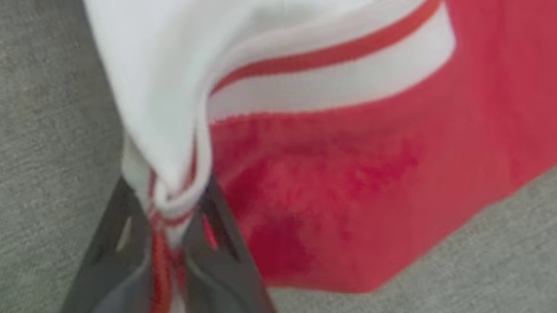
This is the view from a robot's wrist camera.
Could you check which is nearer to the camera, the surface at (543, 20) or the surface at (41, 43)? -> The surface at (41, 43)
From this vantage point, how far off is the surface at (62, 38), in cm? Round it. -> Approximately 11 cm
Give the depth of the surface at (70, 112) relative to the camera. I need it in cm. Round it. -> Approximately 11 cm
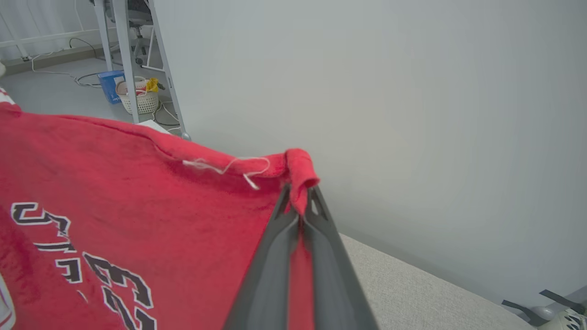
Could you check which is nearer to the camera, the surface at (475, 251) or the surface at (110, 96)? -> The surface at (475, 251)
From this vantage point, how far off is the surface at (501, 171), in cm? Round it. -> Approximately 38 cm
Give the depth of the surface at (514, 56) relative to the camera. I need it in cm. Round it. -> Approximately 30 cm
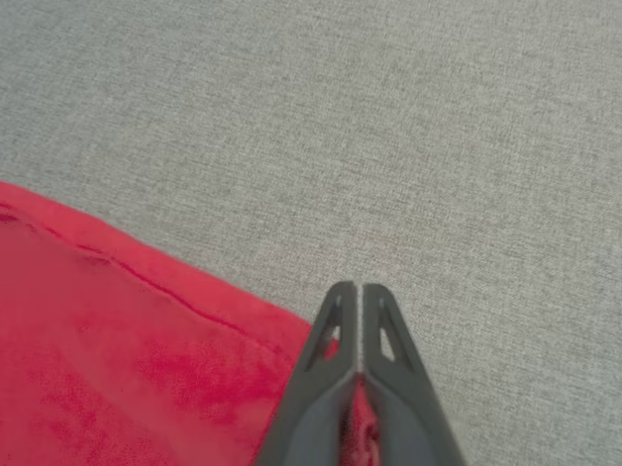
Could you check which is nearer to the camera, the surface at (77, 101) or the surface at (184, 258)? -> The surface at (184, 258)
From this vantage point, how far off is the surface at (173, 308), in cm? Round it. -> Approximately 18 cm
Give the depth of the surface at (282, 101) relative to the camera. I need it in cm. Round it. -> Approximately 22 cm
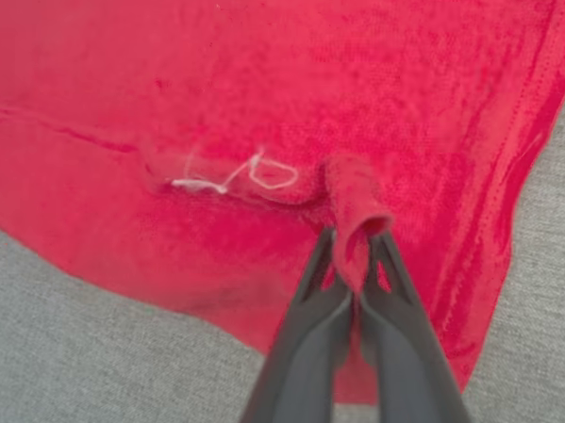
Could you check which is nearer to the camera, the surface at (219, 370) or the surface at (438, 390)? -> The surface at (438, 390)
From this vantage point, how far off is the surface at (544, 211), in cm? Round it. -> Approximately 14 cm
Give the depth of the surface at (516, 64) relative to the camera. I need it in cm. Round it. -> Approximately 16 cm
